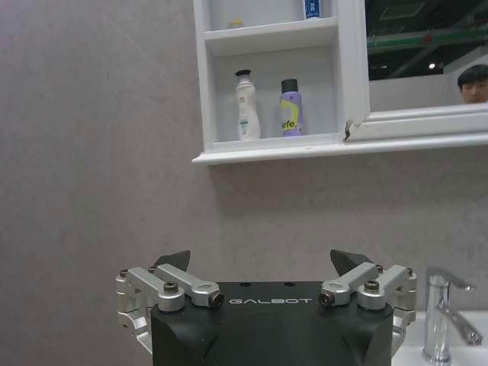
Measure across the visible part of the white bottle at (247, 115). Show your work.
Physical size ≈ 14.6 cm
Opposite edges: (246, 70), (249, 140)
Size in pixels = sqrt((249 - 246)^2 + (140 - 70)^2) = 70 px
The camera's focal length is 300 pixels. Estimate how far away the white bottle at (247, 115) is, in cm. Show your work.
Depth = focal length * physical size / size in pixels = 300 * 14.6 / 70 = 62.6 cm
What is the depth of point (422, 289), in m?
0.65
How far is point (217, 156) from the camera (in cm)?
57.7
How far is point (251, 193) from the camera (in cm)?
69.9
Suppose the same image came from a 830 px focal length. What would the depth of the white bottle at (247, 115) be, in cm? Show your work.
Depth = focal length * physical size / size in pixels = 830 * 14.6 / 70 = 173.1 cm
